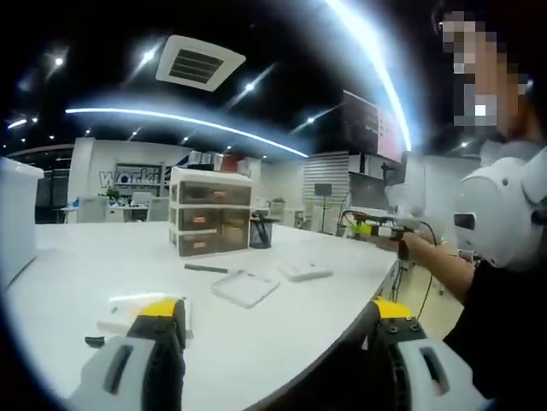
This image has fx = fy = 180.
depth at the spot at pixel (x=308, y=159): 5.29 meters.
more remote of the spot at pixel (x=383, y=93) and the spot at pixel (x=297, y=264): The spot at pixel (x=383, y=93).
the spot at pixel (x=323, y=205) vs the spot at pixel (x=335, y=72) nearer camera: The spot at pixel (x=335, y=72).
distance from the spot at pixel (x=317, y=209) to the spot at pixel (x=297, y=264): 4.80 meters.
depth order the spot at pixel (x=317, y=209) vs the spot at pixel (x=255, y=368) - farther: The spot at pixel (x=317, y=209).
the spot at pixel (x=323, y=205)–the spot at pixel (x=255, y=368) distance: 5.09 meters.
